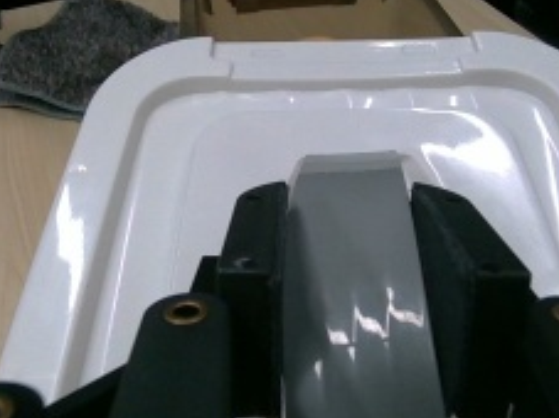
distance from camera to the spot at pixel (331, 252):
8.6 cm
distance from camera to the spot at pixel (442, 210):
8.8 cm
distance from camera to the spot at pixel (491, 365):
7.3 cm
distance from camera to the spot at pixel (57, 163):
43.0 cm
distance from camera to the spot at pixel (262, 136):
16.4 cm
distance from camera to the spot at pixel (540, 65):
17.9 cm
